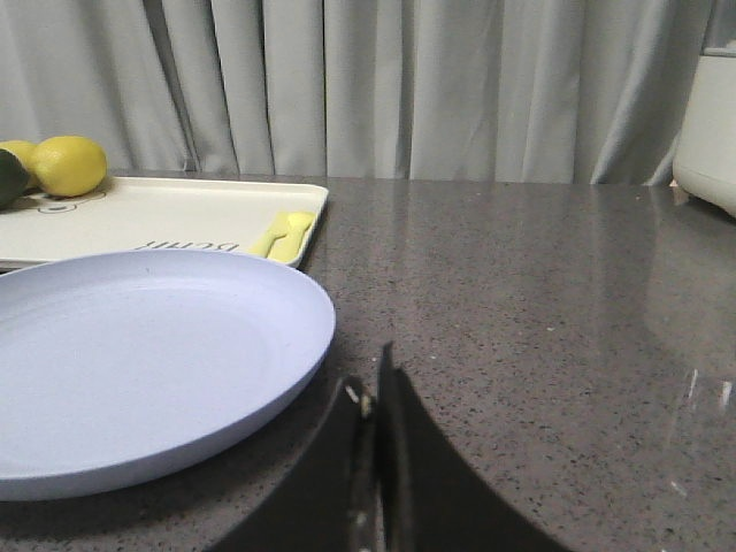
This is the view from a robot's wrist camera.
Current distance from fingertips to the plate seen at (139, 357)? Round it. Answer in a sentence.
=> That's about 24 cm.
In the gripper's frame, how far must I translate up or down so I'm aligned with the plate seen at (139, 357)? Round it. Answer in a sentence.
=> It's 9 cm down.
